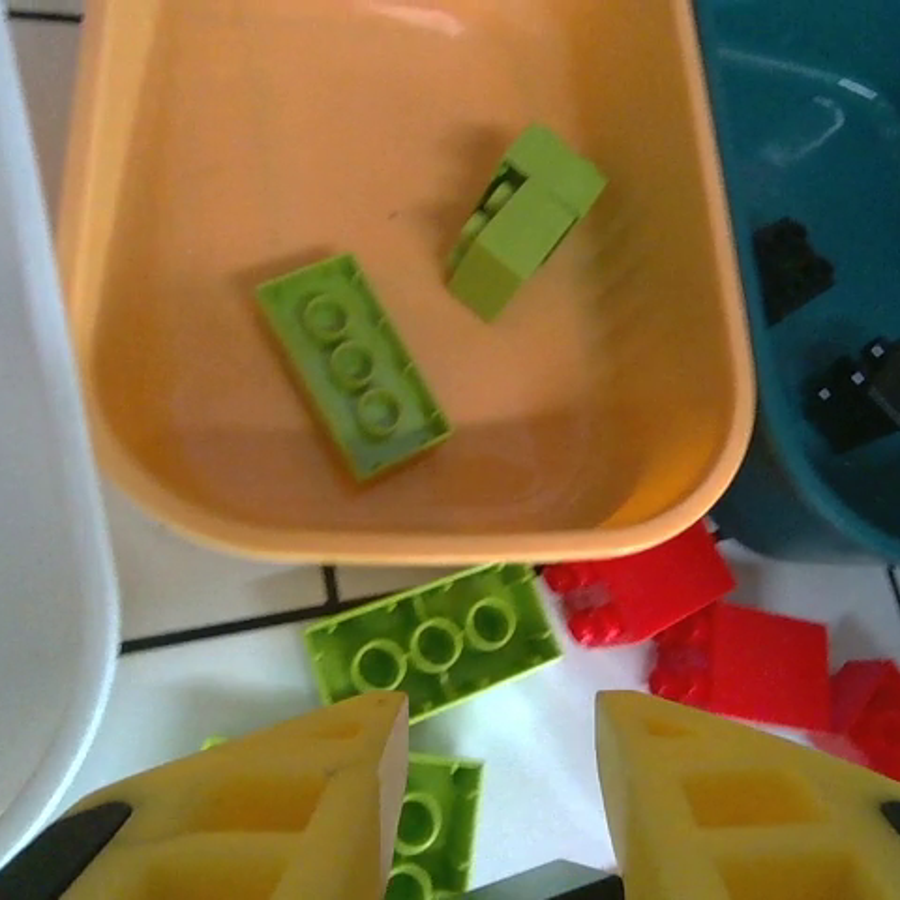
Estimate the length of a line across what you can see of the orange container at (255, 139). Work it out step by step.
Actual size ≈ 16.1 cm
Opposite edges: (66, 282), (737, 282)
Apparent size = 737 - 66 = 671 px
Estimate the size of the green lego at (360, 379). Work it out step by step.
Actual size ≈ 6.5 cm
Opposite edges: (298, 270), (406, 459)
Apparent size = √((406 - 298)² + (459 - 270)²) = 218 px
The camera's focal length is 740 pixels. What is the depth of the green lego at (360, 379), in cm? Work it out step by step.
Distance = focal length · actual size / apparent size = 740 · 6.5 / 218 = 22.1 cm
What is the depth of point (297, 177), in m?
0.241
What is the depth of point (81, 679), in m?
0.125
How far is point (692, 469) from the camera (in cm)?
18.8
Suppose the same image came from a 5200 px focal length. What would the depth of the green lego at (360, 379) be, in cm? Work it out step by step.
Distance = focal length · actual size / apparent size = 5200 · 6.5 / 218 = 155.0 cm
